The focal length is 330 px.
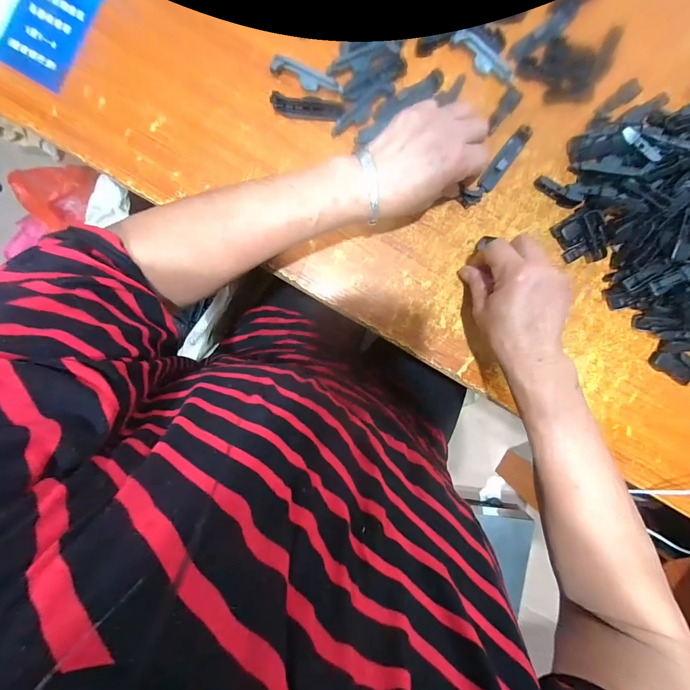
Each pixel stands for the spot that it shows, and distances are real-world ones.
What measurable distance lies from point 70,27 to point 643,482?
795mm

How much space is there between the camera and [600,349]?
37.3 cm

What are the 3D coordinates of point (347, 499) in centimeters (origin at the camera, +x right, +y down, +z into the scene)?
(0.1, 9.5, 20.2)

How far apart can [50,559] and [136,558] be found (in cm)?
2.5

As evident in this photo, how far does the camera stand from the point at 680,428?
0.383 meters

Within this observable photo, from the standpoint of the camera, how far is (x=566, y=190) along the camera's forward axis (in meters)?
0.346

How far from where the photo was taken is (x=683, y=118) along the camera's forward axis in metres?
0.341

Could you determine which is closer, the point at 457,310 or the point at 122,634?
the point at 122,634

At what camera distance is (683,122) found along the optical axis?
1.123ft

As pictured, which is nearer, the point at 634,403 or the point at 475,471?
the point at 634,403

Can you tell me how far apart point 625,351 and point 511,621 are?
324 millimetres

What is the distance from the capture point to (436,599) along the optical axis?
0.178 meters

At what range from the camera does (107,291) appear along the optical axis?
208mm

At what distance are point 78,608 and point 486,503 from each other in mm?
1102

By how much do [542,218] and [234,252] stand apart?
0.326m

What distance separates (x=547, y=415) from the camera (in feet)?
0.905

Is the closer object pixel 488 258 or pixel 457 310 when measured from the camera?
pixel 488 258

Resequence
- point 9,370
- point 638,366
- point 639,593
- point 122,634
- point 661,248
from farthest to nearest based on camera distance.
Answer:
point 638,366 → point 661,248 → point 639,593 → point 9,370 → point 122,634

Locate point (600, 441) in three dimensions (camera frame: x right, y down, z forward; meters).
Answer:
(0.212, 0.080, 0.274)

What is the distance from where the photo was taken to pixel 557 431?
10.72 inches

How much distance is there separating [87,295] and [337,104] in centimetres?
30.3

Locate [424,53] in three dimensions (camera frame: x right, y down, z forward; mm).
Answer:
(83, -305, 345)

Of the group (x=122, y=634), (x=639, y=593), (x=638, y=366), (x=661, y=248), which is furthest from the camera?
(x=638, y=366)
